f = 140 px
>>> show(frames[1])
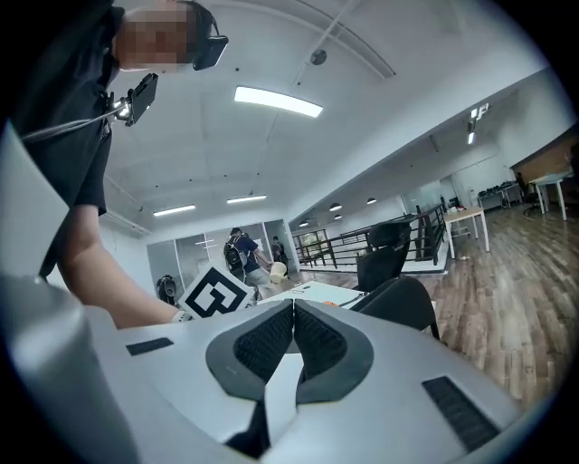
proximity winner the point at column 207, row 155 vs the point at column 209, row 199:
the point at column 207, row 155
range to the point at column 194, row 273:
12.5 ft
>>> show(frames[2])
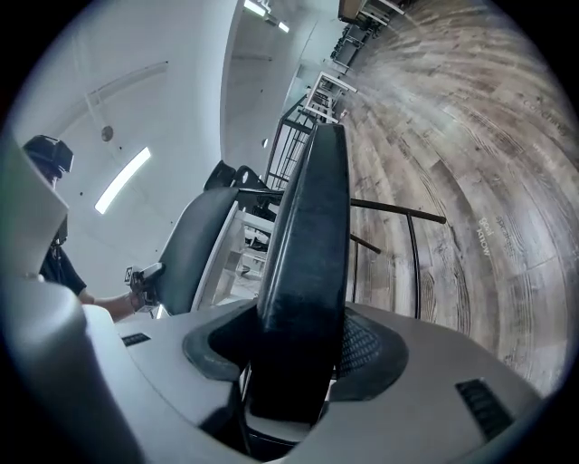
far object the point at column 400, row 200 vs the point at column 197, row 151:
the point at column 197, row 151
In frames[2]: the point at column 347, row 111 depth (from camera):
6.0 ft
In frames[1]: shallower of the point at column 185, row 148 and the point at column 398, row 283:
the point at column 398, row 283
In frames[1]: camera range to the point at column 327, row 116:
7.9 ft
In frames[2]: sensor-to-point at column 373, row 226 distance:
2.4 ft
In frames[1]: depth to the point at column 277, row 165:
13.3 ft
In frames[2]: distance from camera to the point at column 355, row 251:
2.7 ft
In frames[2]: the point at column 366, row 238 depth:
2.5 ft
